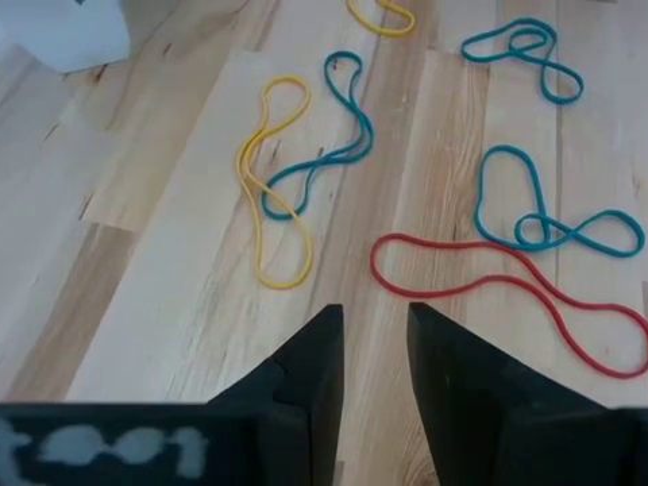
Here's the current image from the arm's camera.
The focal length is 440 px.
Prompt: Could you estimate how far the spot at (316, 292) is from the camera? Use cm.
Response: ~22.3 cm.

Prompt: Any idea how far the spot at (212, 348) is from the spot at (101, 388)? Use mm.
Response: ~53 mm.

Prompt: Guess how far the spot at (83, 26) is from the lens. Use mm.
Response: ~268 mm.

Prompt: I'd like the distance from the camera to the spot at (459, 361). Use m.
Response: ~0.073 m.

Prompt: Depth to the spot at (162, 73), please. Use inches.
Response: ~11.7 in.

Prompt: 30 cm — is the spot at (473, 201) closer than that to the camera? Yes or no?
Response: Yes.

